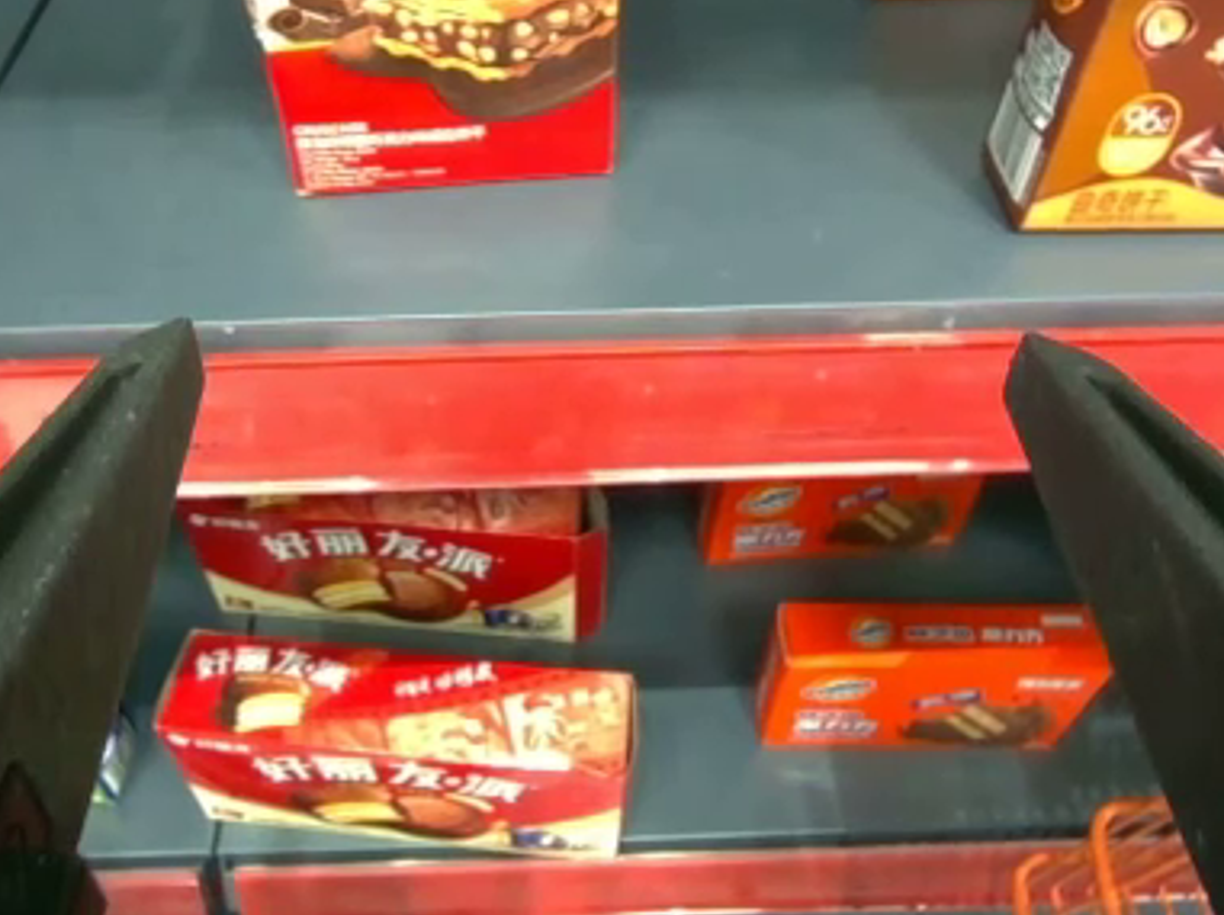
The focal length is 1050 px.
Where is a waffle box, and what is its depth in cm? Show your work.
Position in the image: (374, 743)
Edges: (157, 722), (627, 768)
Span in the image = √((627 − 157)² + (768 − 722)²) = 472 px
Real span ≈ 23.1 cm
Depth = focal length × real span ÷ span in the image = 1050 × 23.1 ÷ 472 = 51.4 cm
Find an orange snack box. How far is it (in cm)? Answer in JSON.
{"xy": [888, 675], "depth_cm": 56.0}
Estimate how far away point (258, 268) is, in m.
0.289
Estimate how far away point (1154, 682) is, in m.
0.094
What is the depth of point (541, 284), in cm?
28.3
